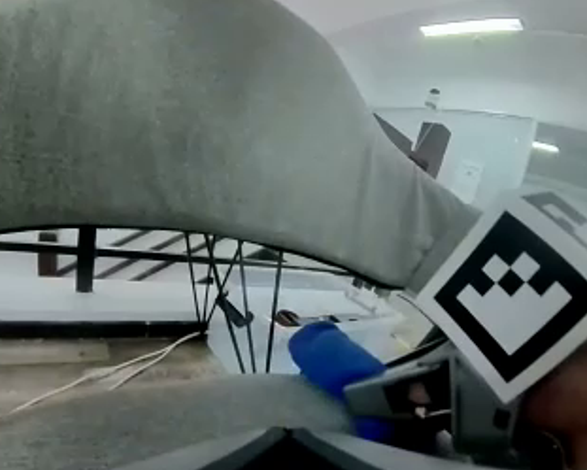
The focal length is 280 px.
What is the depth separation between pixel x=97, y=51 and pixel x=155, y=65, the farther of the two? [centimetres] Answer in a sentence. Compared with pixel x=97, y=51, pixel x=155, y=65 is farther from the lens by 3.7 cm.
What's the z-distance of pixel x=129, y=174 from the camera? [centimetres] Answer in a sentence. In this image, the depth of pixel x=129, y=174 is roughly 20.6 cm.
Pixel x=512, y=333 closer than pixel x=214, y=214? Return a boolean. True
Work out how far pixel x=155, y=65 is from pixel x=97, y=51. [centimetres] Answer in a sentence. The actual distance between pixel x=155, y=65 and pixel x=97, y=51 is close to 4.7 cm.
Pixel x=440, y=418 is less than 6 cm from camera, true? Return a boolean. False
